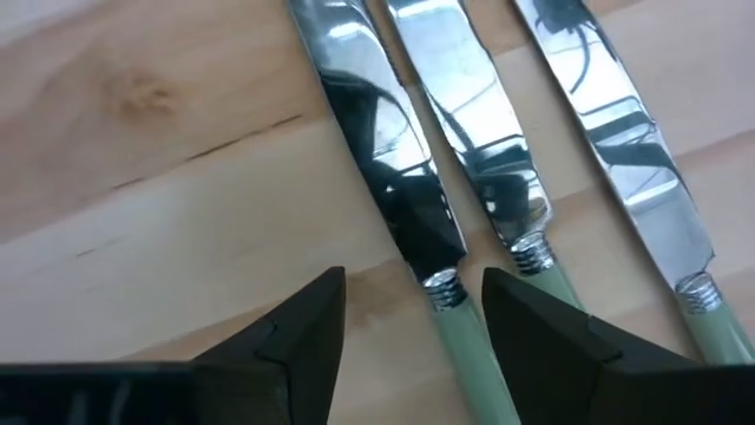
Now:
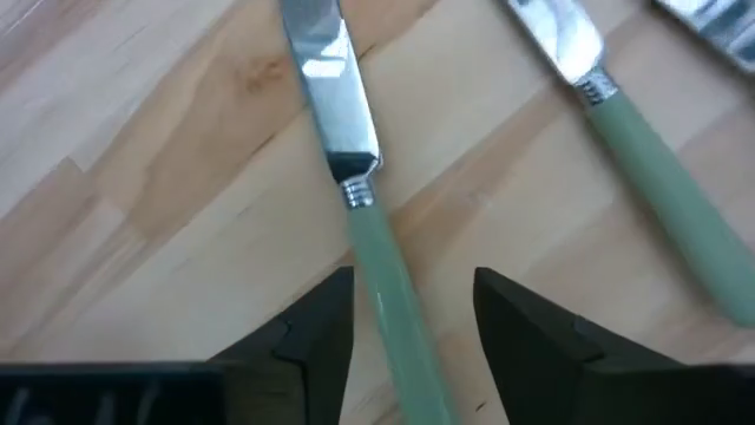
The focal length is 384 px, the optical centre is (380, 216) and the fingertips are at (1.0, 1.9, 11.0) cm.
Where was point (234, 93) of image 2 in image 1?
[99, 109]
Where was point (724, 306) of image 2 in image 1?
out of view
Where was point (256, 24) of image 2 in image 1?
[153, 32]
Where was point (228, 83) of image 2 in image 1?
[93, 92]
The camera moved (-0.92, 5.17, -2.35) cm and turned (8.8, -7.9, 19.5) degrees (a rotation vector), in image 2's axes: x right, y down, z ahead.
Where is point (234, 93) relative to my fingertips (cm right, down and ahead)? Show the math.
Same point in image 1: (99, 109)
Lens distortion: small
Corrected for the turn = (99, 109) rotated by (-8.8, 7.9, -19.5) degrees = (167, 257)
Disparity in y = 257 - 93 = 164 px
Pixels from centre = 257 - 216 = 41 px
Depth = (focal length · move down - pixels from centre · move ahead) / disparity = (384 · 5.17 - 41 · (-2.35)) / 164 = (1985.28 - (-96.35)) / 164 = 2081.63 / 164 = 12.7 cm
Right of the camera = (x - centre x) · depth / focal length = (234 - 380) · 12.7 / 384 = -4.8 cm
Down from the camera = (y - centre y) · depth / focal length = (93 - 216) · 12.7 / 384 = -4.1 cm
Offset = (right, down, depth) - fingertips = (-4.8, -4.1, 12.7) - (1.0, 1.9, 11.0) = (-5.8, -6.0, 1.7) cm
If I closed now, would that point be between the fingertips? no
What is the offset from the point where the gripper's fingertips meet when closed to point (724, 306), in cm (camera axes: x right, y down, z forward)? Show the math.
Same point in image 1: out of view, so can't triangulate
Depth ≈ 13.3 cm
Right of the camera ≈ 12.1 cm
Down from the camera ≈ 3.2 cm
Offset = (right, down, depth) - fingertips = (12.1, 3.2, 13.3) - (1.0, 1.9, 11.0) = (11.1, 1.3, 2.3) cm
If I closed now, would that point be between the fingertips? no
